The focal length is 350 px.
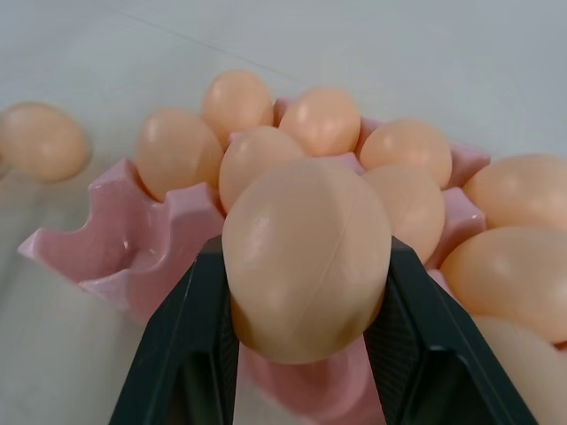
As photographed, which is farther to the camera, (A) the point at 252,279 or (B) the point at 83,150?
(B) the point at 83,150

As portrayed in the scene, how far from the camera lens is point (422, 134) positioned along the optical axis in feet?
0.459

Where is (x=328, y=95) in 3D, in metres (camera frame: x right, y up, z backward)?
(0.023, 0.054, -0.160)

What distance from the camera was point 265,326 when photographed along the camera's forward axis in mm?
66

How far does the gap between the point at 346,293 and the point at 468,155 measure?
4.54 inches

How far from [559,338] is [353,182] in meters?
0.077

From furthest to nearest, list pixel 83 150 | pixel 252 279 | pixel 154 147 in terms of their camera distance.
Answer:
pixel 83 150, pixel 154 147, pixel 252 279

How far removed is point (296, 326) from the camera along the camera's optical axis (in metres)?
0.065

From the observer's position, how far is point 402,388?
2.45 inches

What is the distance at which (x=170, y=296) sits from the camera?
66mm

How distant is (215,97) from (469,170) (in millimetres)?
114

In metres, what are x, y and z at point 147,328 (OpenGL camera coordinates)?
(-0.023, -0.021, -0.061)

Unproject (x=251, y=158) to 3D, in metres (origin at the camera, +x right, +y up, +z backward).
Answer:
(-0.009, 0.018, -0.117)

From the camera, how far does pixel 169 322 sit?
0.198 feet

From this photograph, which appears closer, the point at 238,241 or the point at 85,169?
the point at 238,241

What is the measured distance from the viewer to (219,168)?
13.6 centimetres

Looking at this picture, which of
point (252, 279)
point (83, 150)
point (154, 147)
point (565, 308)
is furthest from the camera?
point (83, 150)

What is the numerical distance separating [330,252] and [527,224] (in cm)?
9.7

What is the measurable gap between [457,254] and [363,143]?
6.3cm

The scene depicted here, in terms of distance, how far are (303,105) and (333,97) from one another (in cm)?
1.6

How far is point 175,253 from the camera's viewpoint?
120 millimetres

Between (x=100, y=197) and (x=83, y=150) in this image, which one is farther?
(x=83, y=150)

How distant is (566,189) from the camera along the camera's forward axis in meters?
0.121
